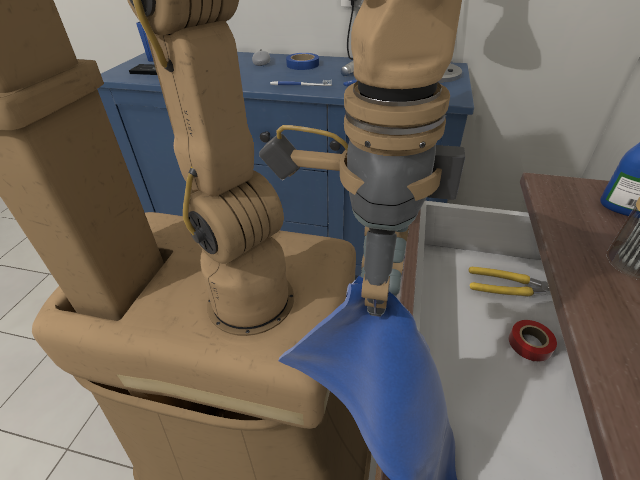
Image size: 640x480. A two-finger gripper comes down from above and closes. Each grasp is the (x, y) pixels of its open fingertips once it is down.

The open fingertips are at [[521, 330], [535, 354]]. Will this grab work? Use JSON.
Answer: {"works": false, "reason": "too_narrow"}

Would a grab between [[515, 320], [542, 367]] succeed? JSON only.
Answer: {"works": true}

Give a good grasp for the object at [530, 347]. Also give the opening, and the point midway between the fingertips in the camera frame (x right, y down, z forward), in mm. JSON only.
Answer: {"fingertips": [[503, 327], [559, 358]], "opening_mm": 83, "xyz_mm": [322, 157, 594]}

